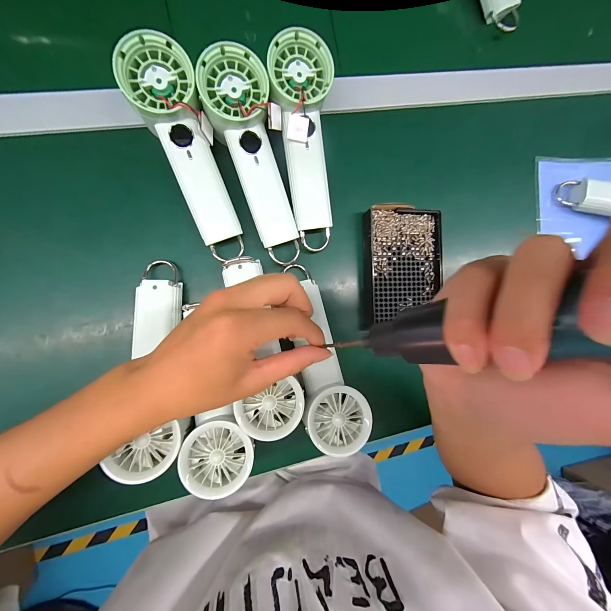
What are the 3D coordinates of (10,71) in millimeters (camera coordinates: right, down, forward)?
(-807, -639, 719)

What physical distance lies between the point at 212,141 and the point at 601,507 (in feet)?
5.012

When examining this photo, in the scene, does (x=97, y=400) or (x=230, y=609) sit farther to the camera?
(x=230, y=609)

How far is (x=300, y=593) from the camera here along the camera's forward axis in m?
0.210

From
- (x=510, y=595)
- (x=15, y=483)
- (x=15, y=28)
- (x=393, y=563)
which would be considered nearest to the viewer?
(x=15, y=483)

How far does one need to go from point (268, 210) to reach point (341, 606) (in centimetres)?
34.1

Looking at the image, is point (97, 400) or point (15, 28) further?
point (15, 28)

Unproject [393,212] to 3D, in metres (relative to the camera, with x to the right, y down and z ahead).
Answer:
(0.103, -0.109, 0.308)

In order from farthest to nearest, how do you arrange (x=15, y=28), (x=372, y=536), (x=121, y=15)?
(x=121, y=15), (x=15, y=28), (x=372, y=536)

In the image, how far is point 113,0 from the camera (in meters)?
0.791

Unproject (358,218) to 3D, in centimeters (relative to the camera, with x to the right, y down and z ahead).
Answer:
(6.5, -10.6, 32.0)

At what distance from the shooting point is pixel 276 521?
28.3 cm

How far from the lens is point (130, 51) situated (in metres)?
0.225

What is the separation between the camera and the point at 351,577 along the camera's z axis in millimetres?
223

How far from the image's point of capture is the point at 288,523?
28.0 cm

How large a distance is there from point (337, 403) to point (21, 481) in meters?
0.224

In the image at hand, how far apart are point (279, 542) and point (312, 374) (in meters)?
0.162

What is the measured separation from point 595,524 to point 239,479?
1.345 metres

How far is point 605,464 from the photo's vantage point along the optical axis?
107.2 centimetres

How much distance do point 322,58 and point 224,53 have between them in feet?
0.302

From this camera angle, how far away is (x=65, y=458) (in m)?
0.163

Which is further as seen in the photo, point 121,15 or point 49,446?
point 121,15

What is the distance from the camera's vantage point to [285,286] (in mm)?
183
